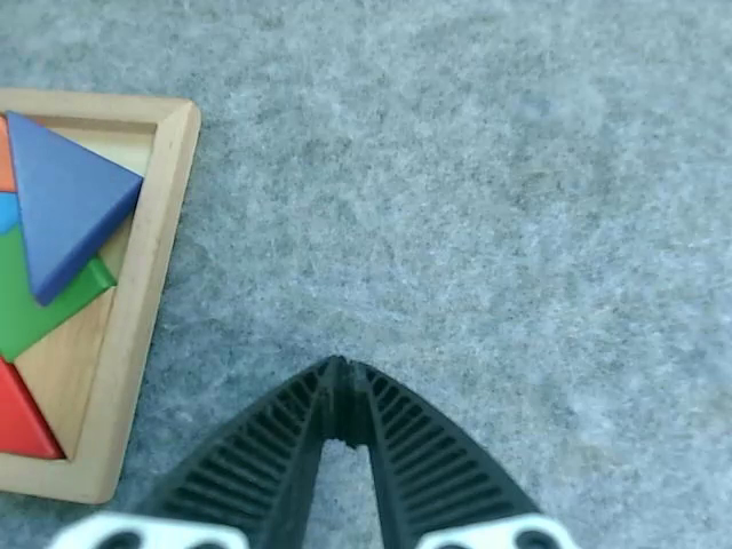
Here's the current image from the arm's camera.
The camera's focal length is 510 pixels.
> Now find how far the surface at (611, 29) is from the blue triangle seen at (63, 200). I need it in centimetres.
17.8
> What's the range from the camera to the surface at (611, 29)? I need it in centimetres.
16.8
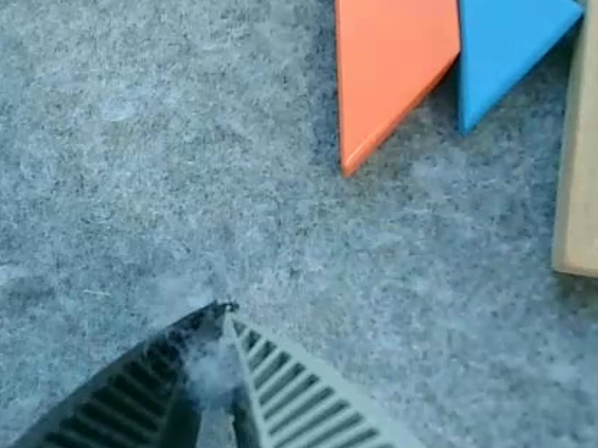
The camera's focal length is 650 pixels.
> Now find how far the orange parallelogram seen at (396, 16) is from the blue triangle seen at (505, 16). I need it in centimetres.
2.1
> What's the range from the camera to the surface at (447, 306)? I need it in centimetres.
13.7
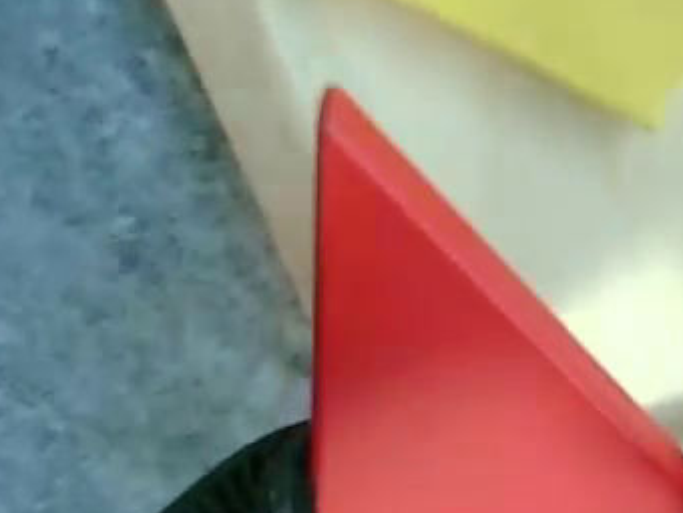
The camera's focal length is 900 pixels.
> Now find how far the surface at (398, 77) is from the red triangle seen at (448, 485). I need it in centimetres.
5.8
> What's the range from the camera to the surface at (657, 214)? I need it in centimetres.
13.3
